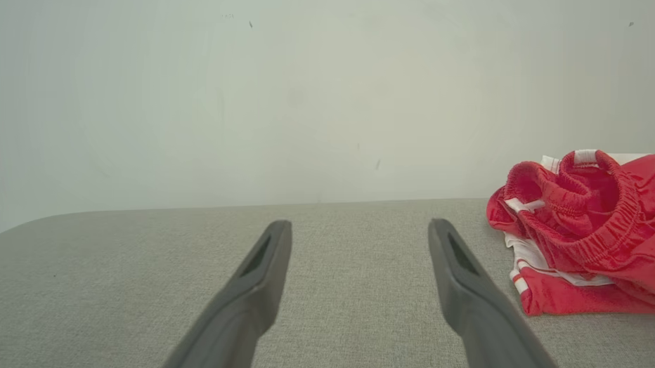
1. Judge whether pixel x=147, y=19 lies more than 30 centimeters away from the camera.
Yes.
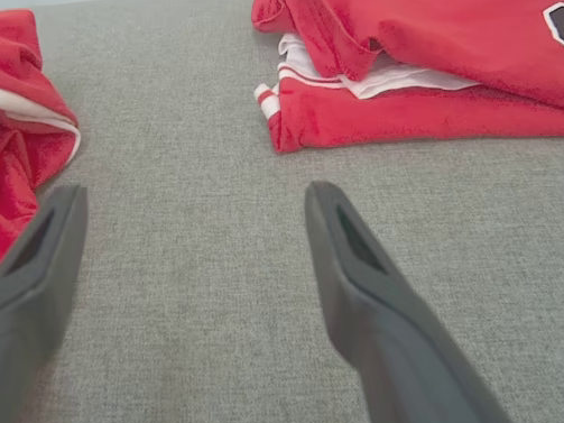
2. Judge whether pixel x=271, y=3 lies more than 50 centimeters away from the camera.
No.
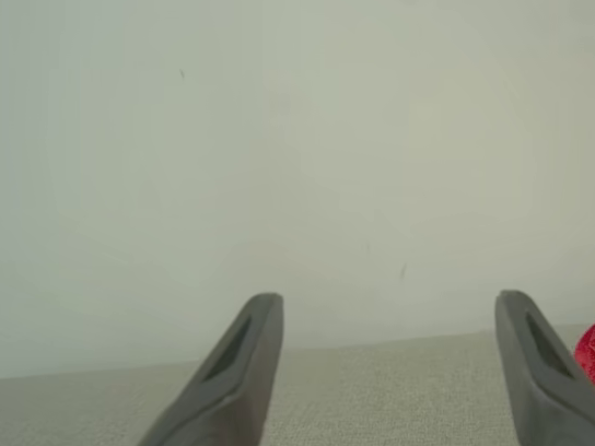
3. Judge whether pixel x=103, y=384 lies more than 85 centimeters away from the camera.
No.
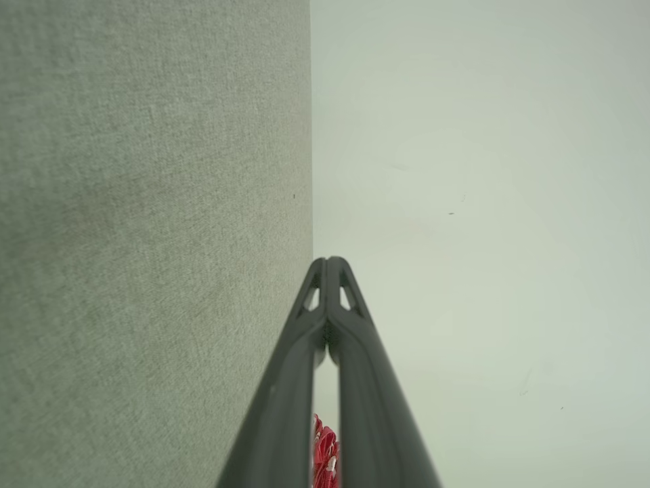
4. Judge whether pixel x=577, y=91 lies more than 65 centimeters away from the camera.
No.
